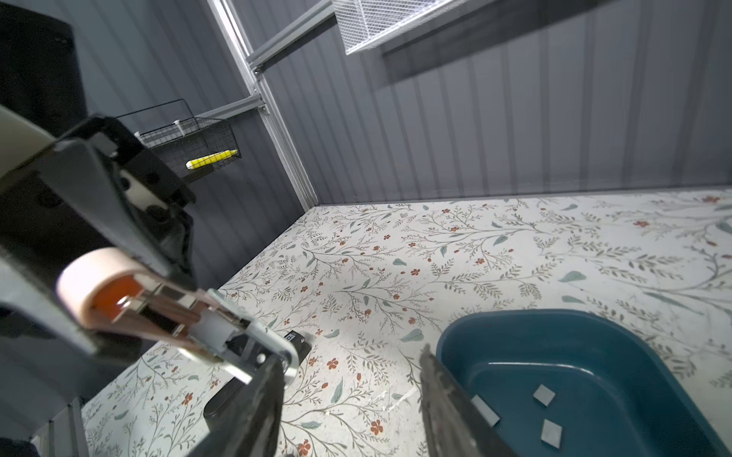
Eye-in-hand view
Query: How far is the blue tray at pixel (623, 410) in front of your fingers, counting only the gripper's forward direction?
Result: 65 mm.
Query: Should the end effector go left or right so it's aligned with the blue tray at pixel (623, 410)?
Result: Right.
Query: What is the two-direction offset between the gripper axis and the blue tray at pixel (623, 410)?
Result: 236 mm right, then 147 mm down.
